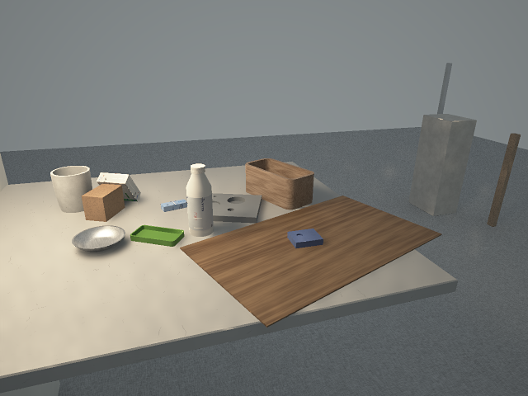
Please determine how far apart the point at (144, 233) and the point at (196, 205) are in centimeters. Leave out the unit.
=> 14.0
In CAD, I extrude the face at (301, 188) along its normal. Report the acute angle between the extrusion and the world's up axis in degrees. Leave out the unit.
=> 90
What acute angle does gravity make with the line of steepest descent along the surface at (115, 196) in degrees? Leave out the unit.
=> 0
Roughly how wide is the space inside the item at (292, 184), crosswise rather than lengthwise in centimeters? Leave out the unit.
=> 8.4
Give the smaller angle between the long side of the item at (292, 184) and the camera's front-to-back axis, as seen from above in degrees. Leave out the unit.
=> 42
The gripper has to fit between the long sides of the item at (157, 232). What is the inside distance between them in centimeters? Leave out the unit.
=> 4.9
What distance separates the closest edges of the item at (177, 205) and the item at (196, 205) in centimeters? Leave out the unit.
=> 11.6
